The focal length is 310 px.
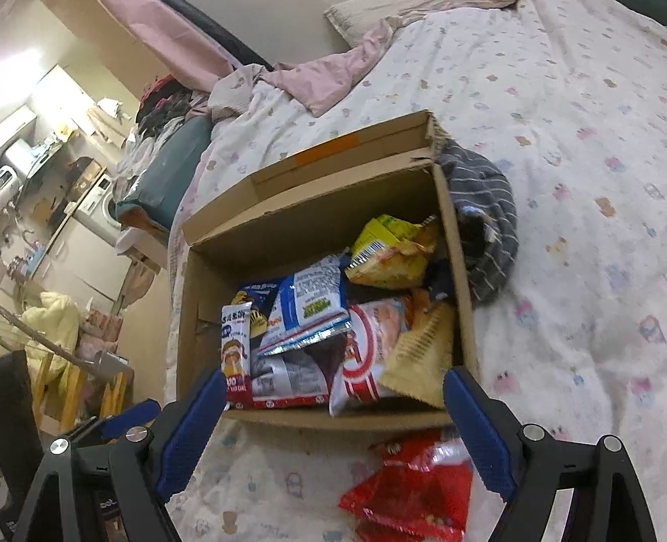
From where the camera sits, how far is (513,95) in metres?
0.38

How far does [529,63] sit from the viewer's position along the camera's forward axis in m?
0.41

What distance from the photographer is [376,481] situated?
0.595ft

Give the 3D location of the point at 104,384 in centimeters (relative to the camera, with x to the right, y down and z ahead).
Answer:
(-127.2, 60.9, 127.6)

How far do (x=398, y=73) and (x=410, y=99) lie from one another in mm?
150

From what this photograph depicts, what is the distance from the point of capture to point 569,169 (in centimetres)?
26.8

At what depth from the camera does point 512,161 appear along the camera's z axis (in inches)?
12.87

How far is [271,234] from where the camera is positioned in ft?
1.03

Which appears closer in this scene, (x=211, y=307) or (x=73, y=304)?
(x=211, y=307)

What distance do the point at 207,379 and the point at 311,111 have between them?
30.93 inches

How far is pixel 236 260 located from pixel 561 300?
1.171ft

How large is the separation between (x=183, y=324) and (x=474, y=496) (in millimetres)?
325

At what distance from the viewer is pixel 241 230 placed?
303 millimetres

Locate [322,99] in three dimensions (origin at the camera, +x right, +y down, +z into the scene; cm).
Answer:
(-2.8, -44.4, 71.2)

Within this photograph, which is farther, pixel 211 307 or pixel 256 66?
pixel 256 66

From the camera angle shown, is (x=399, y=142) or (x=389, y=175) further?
(x=399, y=142)

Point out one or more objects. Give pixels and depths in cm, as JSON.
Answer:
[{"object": "striped grey cloth", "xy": [492, 235], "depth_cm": 23.9}]

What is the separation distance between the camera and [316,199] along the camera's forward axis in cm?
25.8
